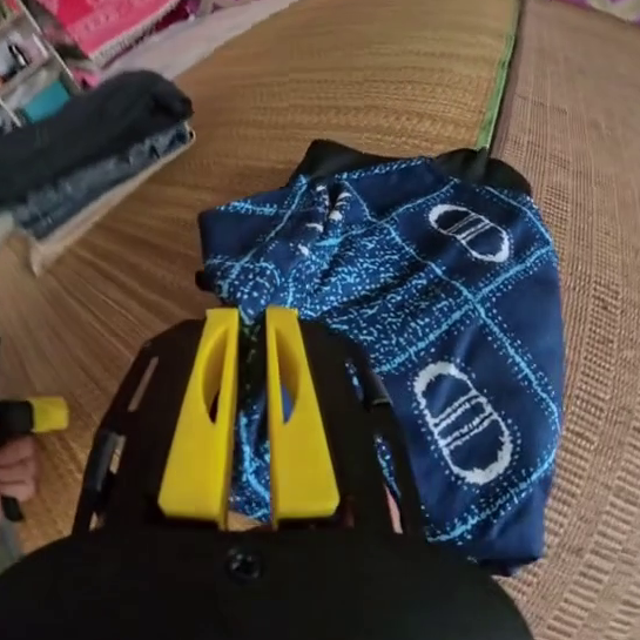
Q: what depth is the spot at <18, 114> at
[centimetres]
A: The camera is 133.4 cm from the spot at <18, 114>.
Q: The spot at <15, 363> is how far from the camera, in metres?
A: I'd estimate 0.405 m.
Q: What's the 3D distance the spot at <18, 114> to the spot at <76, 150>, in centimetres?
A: Roughly 208.4 cm.
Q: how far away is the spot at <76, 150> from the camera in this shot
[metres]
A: That's 0.463 m.
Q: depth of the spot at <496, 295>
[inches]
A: The spot at <496, 295> sits about 10.6 in away.
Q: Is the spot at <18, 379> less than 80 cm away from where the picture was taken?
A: yes
